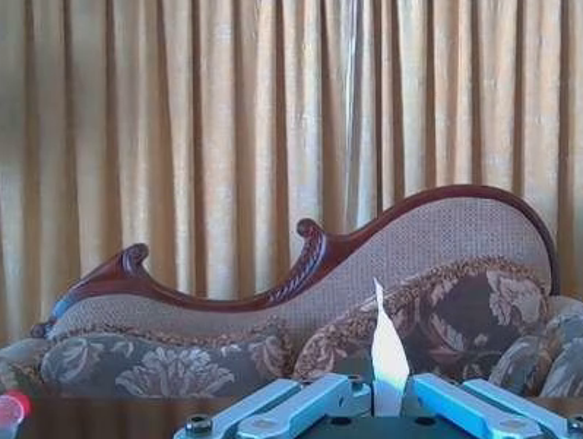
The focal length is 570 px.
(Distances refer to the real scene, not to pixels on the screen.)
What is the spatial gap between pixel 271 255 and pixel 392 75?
0.906 m

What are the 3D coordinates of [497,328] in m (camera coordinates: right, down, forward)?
(0.561, 0.296, 1.504)

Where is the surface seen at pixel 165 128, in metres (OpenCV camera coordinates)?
(-0.517, -0.380, 2.450)

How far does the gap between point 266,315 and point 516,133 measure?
1336mm

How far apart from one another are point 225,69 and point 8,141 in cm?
96.4

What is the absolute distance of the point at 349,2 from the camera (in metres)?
2.343

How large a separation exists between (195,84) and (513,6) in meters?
1.359

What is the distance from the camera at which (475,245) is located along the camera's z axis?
173.5cm

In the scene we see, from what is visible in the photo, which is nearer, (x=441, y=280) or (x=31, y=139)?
(x=441, y=280)

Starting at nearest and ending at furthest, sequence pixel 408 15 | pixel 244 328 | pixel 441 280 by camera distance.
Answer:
pixel 441 280, pixel 244 328, pixel 408 15

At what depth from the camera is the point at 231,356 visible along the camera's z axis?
164.1 centimetres

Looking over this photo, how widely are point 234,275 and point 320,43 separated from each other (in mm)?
1022

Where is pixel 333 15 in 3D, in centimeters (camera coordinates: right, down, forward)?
(17.7, -83.3, 235.0)

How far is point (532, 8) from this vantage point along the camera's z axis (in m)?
2.316

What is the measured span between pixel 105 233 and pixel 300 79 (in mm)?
1041

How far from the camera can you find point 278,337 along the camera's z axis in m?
1.678

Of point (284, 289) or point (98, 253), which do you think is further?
point (98, 253)

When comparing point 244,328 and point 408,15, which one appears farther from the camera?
point 408,15

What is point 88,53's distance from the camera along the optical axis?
245.6cm

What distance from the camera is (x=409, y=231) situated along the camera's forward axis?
180.2 centimetres

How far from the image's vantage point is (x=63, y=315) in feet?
6.210

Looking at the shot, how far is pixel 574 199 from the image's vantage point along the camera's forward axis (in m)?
2.318

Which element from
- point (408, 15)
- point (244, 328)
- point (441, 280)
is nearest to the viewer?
point (441, 280)
